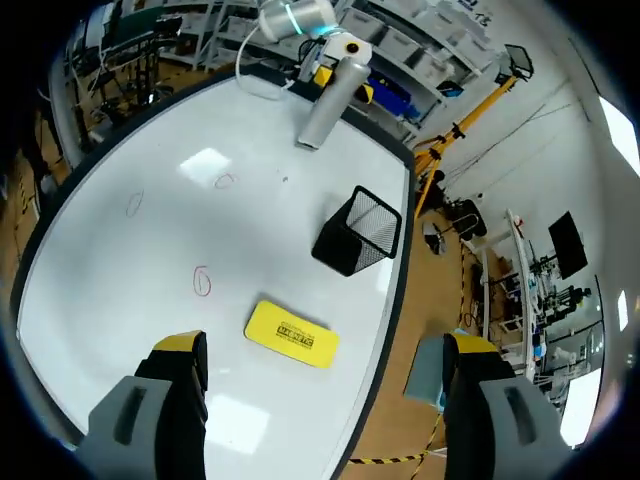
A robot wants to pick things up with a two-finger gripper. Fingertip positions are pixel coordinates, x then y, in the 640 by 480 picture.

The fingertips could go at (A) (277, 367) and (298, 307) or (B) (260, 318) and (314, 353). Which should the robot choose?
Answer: A

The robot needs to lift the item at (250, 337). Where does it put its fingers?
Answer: [[279, 362], [300, 312]]

